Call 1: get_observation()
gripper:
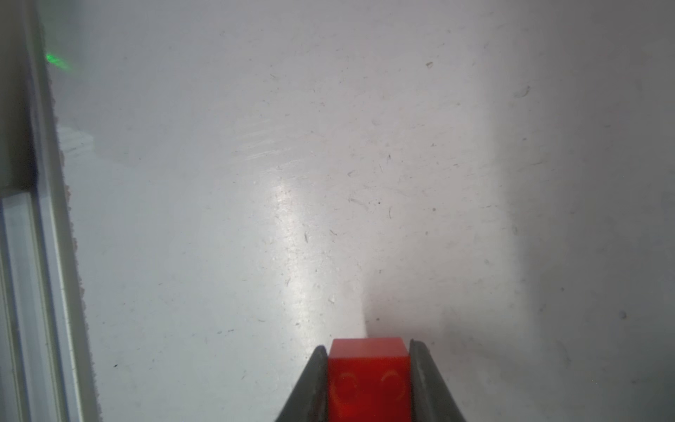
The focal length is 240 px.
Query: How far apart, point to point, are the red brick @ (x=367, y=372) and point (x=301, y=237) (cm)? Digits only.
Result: 7.5
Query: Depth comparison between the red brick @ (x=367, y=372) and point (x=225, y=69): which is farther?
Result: point (x=225, y=69)
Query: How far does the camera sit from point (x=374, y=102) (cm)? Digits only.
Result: 12.9
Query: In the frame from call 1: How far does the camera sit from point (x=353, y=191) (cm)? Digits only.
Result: 12.9
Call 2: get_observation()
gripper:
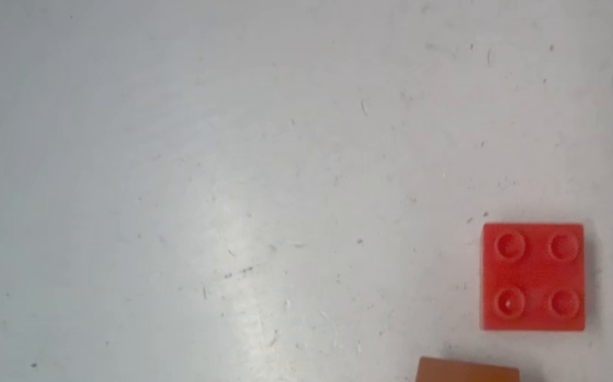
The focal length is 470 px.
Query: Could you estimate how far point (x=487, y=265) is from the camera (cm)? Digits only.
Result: 13.8
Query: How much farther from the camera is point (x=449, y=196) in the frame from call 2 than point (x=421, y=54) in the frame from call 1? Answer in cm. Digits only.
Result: 3.6
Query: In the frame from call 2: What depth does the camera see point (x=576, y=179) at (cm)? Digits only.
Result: 15.2
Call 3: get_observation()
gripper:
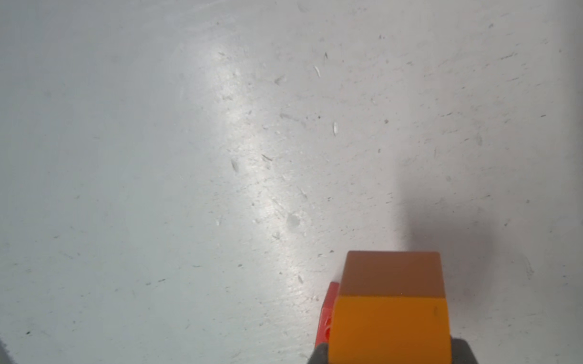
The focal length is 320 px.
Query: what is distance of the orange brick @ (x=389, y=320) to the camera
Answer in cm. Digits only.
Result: 8.1
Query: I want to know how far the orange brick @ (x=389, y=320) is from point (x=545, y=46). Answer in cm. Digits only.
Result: 11.3
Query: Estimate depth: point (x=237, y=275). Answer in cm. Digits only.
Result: 16.5
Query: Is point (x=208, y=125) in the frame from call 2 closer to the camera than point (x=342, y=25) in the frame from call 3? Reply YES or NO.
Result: NO
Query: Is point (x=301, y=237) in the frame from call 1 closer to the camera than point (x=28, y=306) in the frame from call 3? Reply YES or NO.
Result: YES
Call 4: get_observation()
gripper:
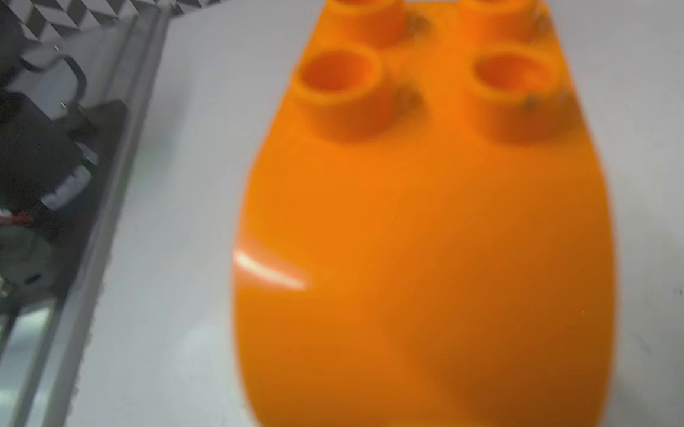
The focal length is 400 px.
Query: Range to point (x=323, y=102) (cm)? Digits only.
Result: 4.8
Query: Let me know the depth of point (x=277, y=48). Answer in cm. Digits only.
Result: 38.6
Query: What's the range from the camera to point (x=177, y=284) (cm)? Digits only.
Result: 24.7
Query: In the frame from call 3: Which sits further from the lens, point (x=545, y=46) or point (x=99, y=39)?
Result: point (x=99, y=39)
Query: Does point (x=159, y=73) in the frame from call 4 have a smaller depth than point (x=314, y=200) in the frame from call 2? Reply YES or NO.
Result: NO
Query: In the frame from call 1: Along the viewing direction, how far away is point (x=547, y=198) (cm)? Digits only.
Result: 11.7
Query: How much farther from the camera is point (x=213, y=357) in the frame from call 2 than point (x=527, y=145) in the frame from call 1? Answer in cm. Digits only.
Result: 5.1
